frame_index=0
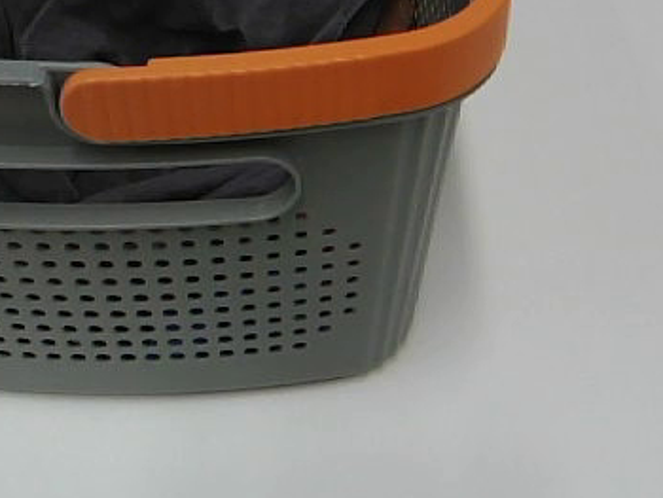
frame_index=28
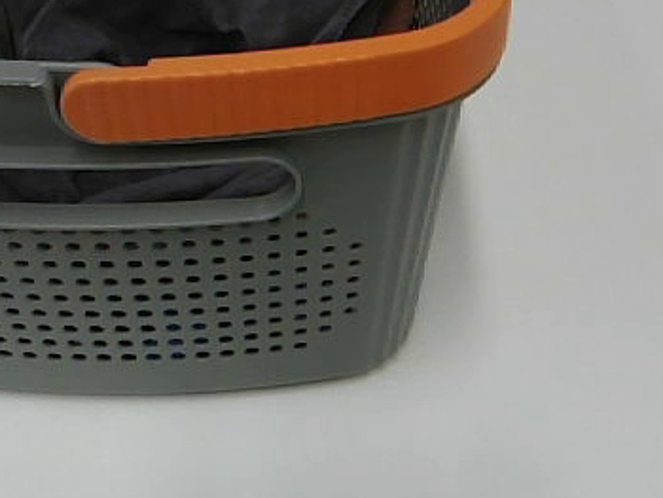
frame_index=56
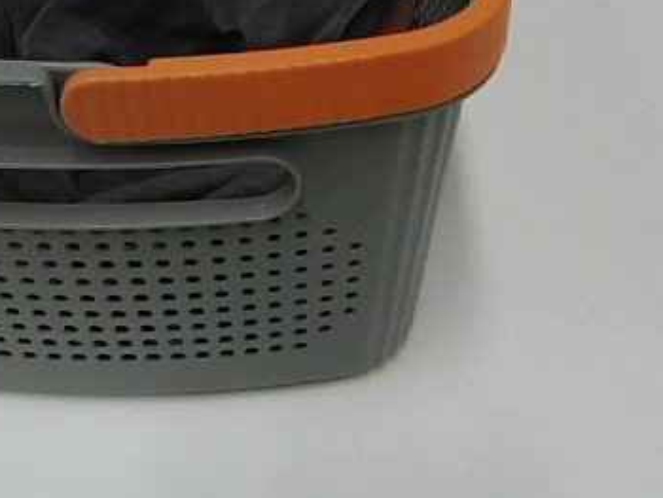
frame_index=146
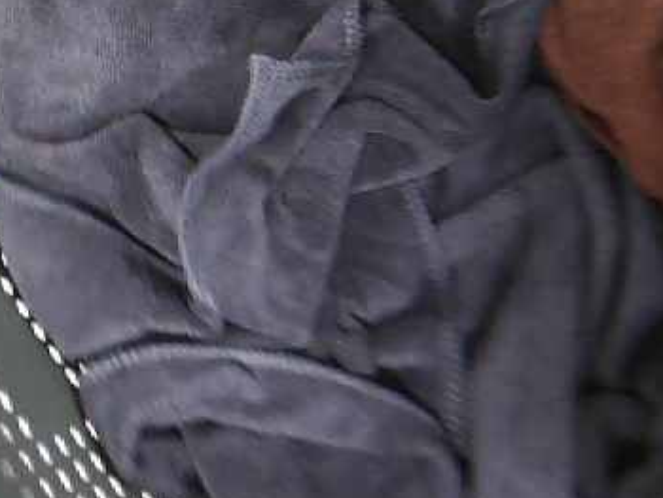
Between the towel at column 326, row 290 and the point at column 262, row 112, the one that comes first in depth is the point at column 262, row 112.
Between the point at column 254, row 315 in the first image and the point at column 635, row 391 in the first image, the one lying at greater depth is the point at column 635, row 391 in the first image.
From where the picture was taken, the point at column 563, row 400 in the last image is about 11.2 in away.
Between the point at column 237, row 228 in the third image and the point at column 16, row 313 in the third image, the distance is 4.0 in.
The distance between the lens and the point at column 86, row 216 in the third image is 12.4 in.
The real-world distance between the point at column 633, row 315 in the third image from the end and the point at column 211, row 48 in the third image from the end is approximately 9.9 in.
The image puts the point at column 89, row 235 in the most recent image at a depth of 13.1 in.
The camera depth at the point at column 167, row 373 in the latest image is 12.4 in.
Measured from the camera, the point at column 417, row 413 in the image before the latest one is 16.4 in away.
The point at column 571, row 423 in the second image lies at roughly 16.4 in from the camera.
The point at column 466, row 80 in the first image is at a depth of 11.3 in.
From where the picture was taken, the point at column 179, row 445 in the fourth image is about 12.7 in away.
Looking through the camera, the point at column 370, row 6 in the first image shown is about 18.7 in away.
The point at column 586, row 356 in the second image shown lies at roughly 17.4 in from the camera.
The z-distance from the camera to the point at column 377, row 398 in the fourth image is 12.5 in.
